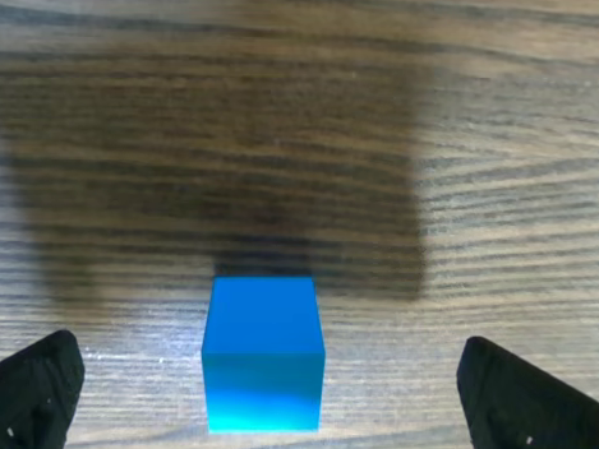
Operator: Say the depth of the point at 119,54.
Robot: About 8.1cm.
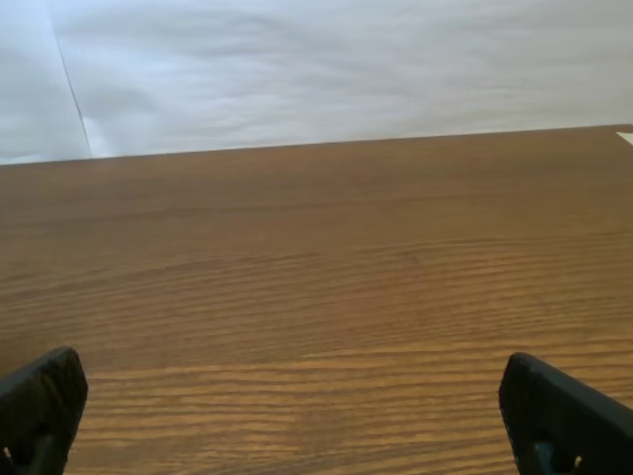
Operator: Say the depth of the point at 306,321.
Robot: About 33.7cm.
